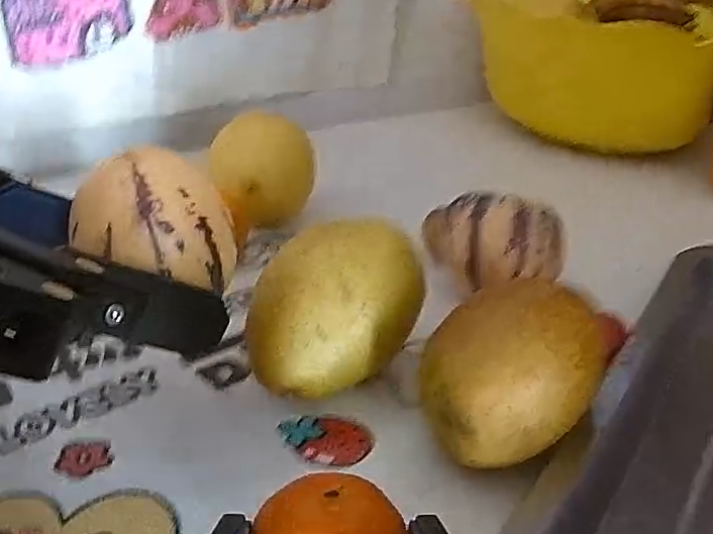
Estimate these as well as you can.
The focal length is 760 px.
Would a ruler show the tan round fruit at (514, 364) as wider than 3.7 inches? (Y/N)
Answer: N
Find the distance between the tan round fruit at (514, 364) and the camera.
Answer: It's roughly 8.0 inches from the lens.
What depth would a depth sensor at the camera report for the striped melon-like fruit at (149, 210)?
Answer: Maybe 7.7 inches.
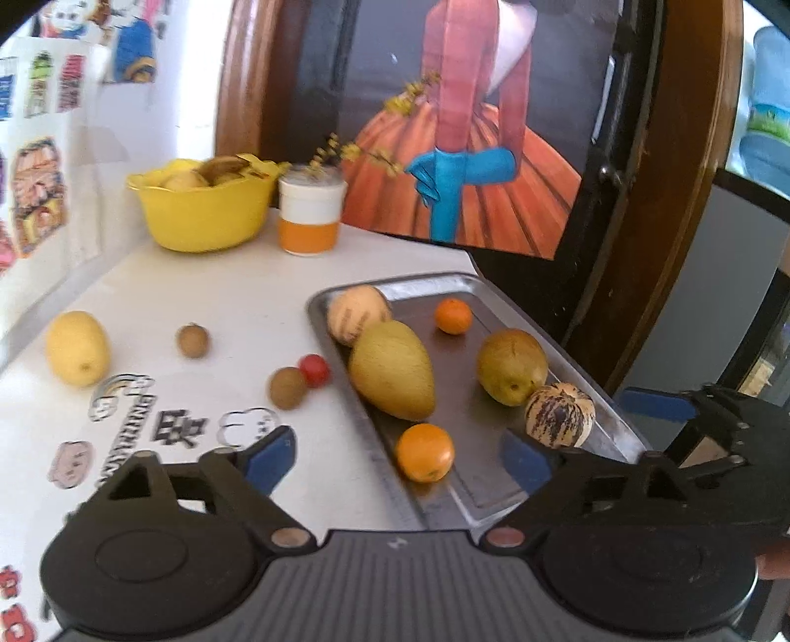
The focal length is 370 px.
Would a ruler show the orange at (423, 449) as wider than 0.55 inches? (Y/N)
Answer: Y
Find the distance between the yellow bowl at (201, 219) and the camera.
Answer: It's roughly 13.8 inches from the lens.
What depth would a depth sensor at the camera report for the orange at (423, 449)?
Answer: Maybe 7.7 inches.
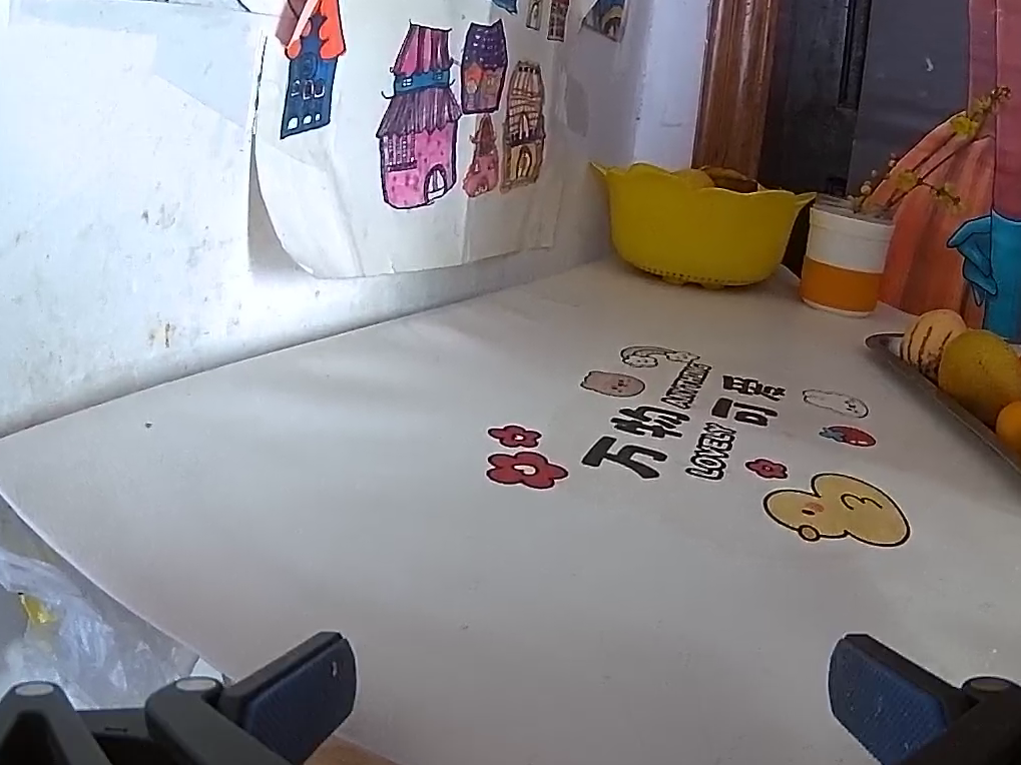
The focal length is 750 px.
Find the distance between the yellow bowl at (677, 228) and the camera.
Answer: It's roughly 24.4 inches from the lens.
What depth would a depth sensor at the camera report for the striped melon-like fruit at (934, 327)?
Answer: Maybe 18.1 inches.
